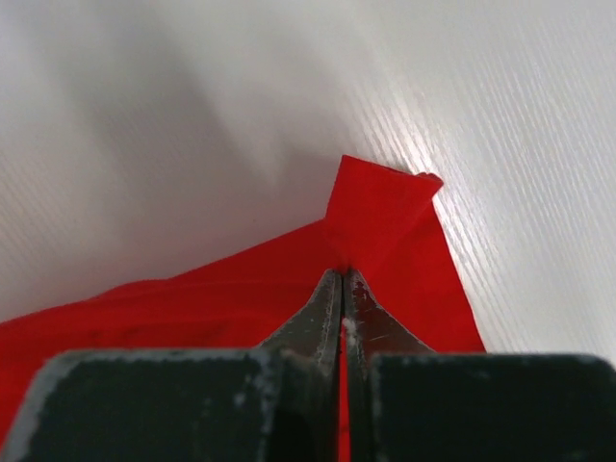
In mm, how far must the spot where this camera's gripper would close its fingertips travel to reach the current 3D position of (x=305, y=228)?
81

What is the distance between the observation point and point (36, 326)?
232mm

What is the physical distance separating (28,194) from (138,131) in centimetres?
6.5

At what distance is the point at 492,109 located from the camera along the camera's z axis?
0.706 ft

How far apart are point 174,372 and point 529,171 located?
0.235 m

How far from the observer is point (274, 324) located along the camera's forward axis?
9.19 inches

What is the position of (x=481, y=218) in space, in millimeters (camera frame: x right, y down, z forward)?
(99, -7, 227)

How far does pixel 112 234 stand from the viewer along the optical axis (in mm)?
227

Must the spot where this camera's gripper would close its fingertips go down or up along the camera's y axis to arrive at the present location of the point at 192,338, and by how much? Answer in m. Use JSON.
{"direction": "down", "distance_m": 0.042}

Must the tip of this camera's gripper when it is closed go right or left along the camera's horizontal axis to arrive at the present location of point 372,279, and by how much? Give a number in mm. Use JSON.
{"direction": "right", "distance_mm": 23}

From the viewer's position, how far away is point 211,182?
0.222m

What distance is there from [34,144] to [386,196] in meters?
0.180

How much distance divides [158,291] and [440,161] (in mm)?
167

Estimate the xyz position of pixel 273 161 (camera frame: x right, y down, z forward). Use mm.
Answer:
(-17, -37, 220)

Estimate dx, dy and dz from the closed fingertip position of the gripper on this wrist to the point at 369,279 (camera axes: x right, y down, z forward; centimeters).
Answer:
(2.1, 0.9, 8.0)

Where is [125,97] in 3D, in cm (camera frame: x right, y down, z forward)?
(-9.0, -6.6, 21.3)

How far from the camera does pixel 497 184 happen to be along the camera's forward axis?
0.223 meters

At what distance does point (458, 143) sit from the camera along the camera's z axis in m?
0.219

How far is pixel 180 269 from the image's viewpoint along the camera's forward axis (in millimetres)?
231

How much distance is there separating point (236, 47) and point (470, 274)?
176 mm

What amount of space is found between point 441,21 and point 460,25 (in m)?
0.010

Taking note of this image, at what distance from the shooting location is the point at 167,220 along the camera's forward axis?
0.226 m
